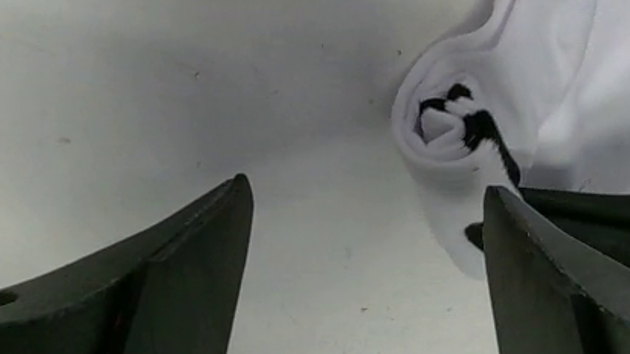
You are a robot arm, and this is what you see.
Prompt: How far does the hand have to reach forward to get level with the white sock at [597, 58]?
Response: around 8.0 cm

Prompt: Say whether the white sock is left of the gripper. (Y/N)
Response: N

